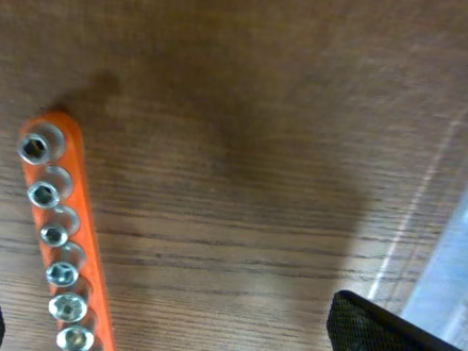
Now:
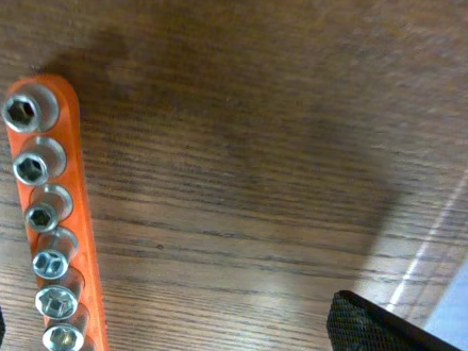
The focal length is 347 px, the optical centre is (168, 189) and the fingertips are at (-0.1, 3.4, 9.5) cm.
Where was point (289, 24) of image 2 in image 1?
[259, 62]
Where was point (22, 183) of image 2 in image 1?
[37, 206]
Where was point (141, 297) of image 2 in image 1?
[143, 301]
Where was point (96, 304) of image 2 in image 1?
[103, 308]
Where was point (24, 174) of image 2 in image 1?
[39, 200]
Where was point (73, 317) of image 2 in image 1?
[84, 320]
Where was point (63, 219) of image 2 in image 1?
[72, 235]
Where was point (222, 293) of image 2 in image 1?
[216, 295]
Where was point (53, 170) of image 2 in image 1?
[62, 194]
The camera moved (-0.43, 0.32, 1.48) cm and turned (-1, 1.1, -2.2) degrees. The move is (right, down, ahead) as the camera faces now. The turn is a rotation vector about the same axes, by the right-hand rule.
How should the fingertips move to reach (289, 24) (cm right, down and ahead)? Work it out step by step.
In image 1: (259, 62)
Lens distortion: small
With the camera's turn undone = (259, 62) rotated by (1, -1.1, 2.2) degrees = (257, 59)
Parallax in y = 59 − 24 = 35 px
Pixels from centre = 59 − 189 = -130 px
Depth = (focal length × move down − pixels from centre × move ahead) ÷ parallax = (347 × 0.32 − (-130) × 1.48) ÷ 35 = (111.04 − (-192.4)) ÷ 35 = 303.44 ÷ 35 = 8.7 cm
Right of the camera = (x − centre x) × depth ÷ focal length = (289 − 168) × 8.7 ÷ 347 = 3.0 cm
Down from the camera = (y − centre y) × depth ÷ focal length = (24 − 189) × 8.7 ÷ 347 = -4.1 cm
From the fingertips = (right, down, depth) − fingertips = (3.0, -4.1, 8.7) − (-0.1, 3.4, 9.5) = (3.1, -7.5, -0.8) cm
Would the fingertips close on that exact spot? no
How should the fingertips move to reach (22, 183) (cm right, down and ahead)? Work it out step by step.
In image 1: (37, 206)
Lens distortion: small
With the camera's turn undone = (37, 206) rotated by (1, -1.1, 2.2) degrees = (29, 195)
Parallax in y = 195 − 183 = 12 px
Pixels from centre = 195 − 189 = 6 px
Depth = (focal length × move down − pixels from centre × move ahead) ÷ parallax = (347 × 0.32 − 6 × 1.48) ÷ 12 = (111.04 − 8.88) ÷ 12 = 102.16 ÷ 12 = 8.5 cm
Right of the camera = (x − centre x) × depth ÷ focal length = (22 − 168) × 8.5 ÷ 347 = -3.6 cm
Down from the camera = (y − centre y) × depth ÷ focal length = (183 − 189) × 8.5 ÷ 347 = -0.1 cm
From the fingertips = (right, down, depth) − fingertips = (-3.6, -0.1, 8.5) − (-0.1, 3.4, 9.5) = (-3.5, -3.5, -1.0) cm
Would the fingertips close on that exact spot? no
